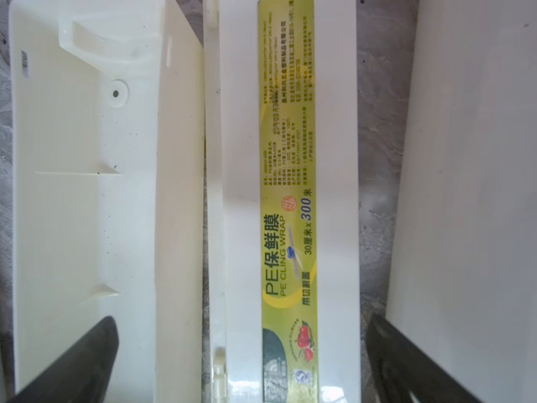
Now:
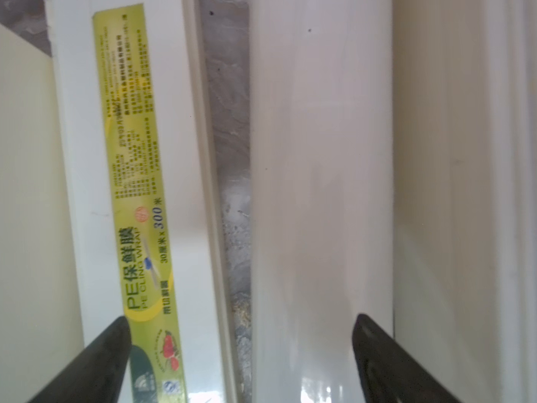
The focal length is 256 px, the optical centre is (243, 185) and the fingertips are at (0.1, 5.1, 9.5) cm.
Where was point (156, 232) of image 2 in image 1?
[303, 223]
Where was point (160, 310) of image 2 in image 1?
[299, 300]
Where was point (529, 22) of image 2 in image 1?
out of view
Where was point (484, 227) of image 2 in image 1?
out of view
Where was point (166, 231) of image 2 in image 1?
[314, 223]
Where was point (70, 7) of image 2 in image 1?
out of view
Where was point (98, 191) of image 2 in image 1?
[248, 175]
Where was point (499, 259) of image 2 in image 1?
out of view
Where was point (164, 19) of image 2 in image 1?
[334, 6]
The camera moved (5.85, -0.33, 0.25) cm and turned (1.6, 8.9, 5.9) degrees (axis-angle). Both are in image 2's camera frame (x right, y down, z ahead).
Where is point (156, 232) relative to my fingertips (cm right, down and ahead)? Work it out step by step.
Match in image 1: (303, 223)
Lens distortion: small
Corrected for the turn = (303, 223) rotated by (-1.6, -8.9, -5.9) degrees = (266, 225)
Disparity in x = 266 - 156 = 110 px
Pixels from centre = 266 - 243 = 23 px
Depth = (focal length * move right - pixels from centre * move ahead) / disparity = (256 * 5.85 - 23 * 0.25) / 110 = (1497.6 - 5.75) / 110 = 1491.85 / 110 = 13.6 cm
Right of the camera: about -4.6 cm
Down from the camera: about 2.3 cm
From the fingertips = (right, down, depth) - fingertips = (-4.6, 2.3, 13.6) - (0.1, 5.1, 9.5) = (-4.7, -2.8, 4.1) cm
Between the fingers? no
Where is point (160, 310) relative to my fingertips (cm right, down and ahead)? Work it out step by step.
Match in image 1: (299, 300)
Lens distortion: small
Corrected for the turn = (299, 300) rotated by (-1.6, -8.9, -5.9) degrees = (271, 301)
Disparity in x = 271 - 160 = 111 px
Pixels from centre = 271 - 243 = 28 px
Depth = (focal length * move right - pixels from centre * move ahead) / disparity = (256 * 5.85 - 28 * 0.25) / 111 = (1497.6 - 7) / 111 = 1490.6 / 111 = 13.4 cm
Right of the camera: about -4.4 cm
Down from the camera: about 6.1 cm
From the fingertips = (right, down, depth) - fingertips = (-4.4, 6.1, 13.4) - (0.1, 5.1, 9.5) = (-4.5, 1.0, 3.9) cm
Between the fingers? no
